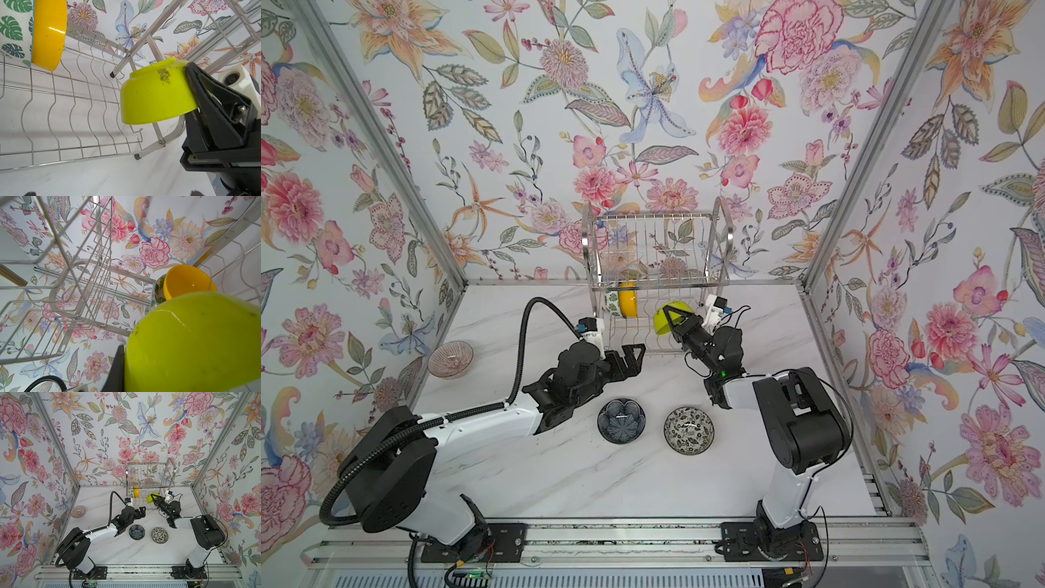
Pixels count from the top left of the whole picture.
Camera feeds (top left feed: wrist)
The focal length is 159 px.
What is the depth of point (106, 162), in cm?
31.7
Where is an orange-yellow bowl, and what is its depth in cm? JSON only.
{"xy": [48, 28], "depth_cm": 19.7}
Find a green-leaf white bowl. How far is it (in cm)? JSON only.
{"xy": [5, 21], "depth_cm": 17.1}
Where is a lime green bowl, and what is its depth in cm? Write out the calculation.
Location: (156, 96)
Edge pixels: (120, 99), (188, 85)
Size in the image = √((188 - 120)² + (99 - 85)²) = 69 px
Real size ≈ 7.4 cm
Depth = focal length · real size / size in the image = 159 · 7.4 / 69 = 17.1 cm
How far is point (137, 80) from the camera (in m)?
0.171
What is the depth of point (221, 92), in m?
0.165
